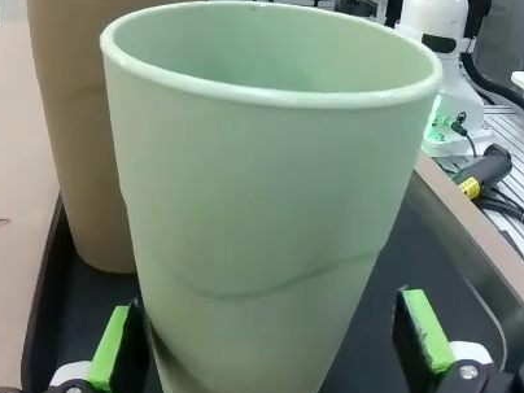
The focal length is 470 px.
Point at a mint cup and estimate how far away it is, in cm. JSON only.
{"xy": [269, 221], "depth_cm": 9.5}
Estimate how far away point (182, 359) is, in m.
0.13
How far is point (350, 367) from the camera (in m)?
0.20
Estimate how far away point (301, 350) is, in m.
0.13
